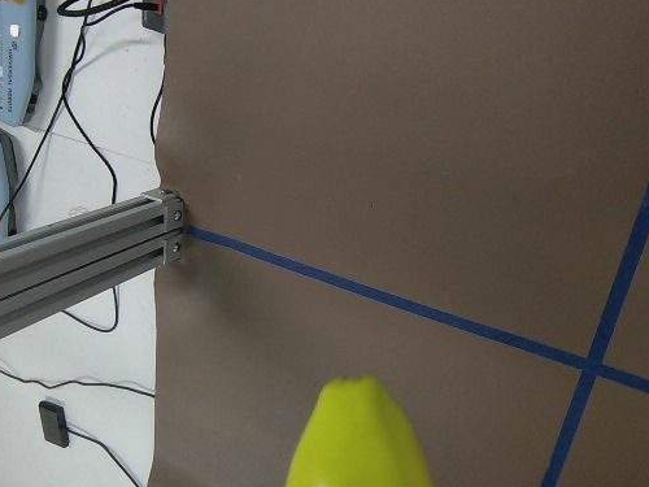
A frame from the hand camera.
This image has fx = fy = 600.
(1) Find the depth of the point at (528, 329). Use cm. Reply in plain English.
Solution: Looks like 44.5 centimetres.
(2) Find the depth of the point at (643, 426). Use cm. Reply in plain English.
Solution: Looks like 42.7 centimetres.
(3) Find the depth of the point at (600, 203). Use cm. Reply in plain English.
Solution: Looks like 39.8 centimetres.
(4) Find the depth of the point at (236, 442). Use cm. Reply in plain English.
Solution: Looks like 62.6 centimetres.
(5) Find the depth of the point at (640, 288). Use cm. Reply in plain English.
Solution: Looks like 40.1 centimetres.
(6) Find the depth of the point at (287, 249). Use cm. Reply in plain English.
Solution: Looks like 52.5 centimetres.
(7) Please report the distance between the lens and the point at (182, 457). Use cm. Reply in plain English.
Solution: About 67.4 centimetres from the camera.
(8) what's the real distance the point at (600, 203) to the point at (236, 442)
Use cm. Reply in plain English.
Solution: My estimate is 42.7 centimetres.
